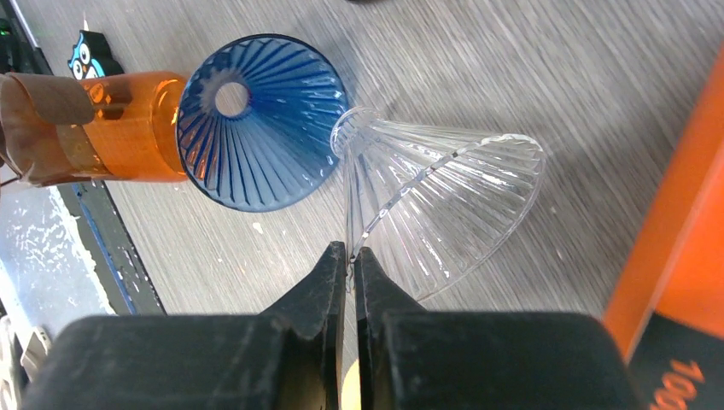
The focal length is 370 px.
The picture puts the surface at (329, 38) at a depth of 21.6 cm.
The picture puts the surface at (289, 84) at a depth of 21.3 cm.
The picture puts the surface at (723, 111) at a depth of 10.4 cm.
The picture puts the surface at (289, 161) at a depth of 21.9 cm.
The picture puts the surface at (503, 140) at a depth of 16.7 cm.
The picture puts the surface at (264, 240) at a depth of 28.4 cm.
